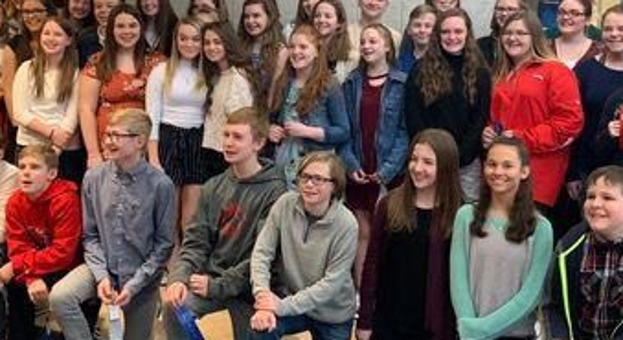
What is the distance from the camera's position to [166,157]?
167 inches

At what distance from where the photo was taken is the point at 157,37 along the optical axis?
460 cm

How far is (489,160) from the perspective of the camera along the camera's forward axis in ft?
10.4

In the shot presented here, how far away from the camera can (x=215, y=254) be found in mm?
3531

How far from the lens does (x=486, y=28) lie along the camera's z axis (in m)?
5.62

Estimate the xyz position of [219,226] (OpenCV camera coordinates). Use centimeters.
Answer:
(-35, 22, 355)

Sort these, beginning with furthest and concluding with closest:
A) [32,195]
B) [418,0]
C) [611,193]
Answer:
1. [418,0]
2. [32,195]
3. [611,193]

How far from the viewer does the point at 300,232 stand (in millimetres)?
3365

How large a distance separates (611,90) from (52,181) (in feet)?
7.46

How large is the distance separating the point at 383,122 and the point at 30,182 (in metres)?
1.45

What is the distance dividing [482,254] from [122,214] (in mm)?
1381

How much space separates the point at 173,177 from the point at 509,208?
1662mm

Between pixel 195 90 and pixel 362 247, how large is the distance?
1.02 metres

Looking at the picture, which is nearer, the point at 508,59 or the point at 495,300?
the point at 495,300

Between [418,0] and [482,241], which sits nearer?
[482,241]

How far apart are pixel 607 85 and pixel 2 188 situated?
99.7 inches

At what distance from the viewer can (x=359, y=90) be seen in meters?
4.04

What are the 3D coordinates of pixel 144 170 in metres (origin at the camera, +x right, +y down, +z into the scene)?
(-0.65, 0.00, 3.65)

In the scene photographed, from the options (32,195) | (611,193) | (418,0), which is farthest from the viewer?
(418,0)

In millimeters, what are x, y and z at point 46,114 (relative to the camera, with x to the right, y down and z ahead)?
(-1235, -258, 4404)

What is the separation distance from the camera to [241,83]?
4.13 meters

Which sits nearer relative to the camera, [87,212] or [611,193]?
[611,193]

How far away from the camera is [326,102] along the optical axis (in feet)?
13.1
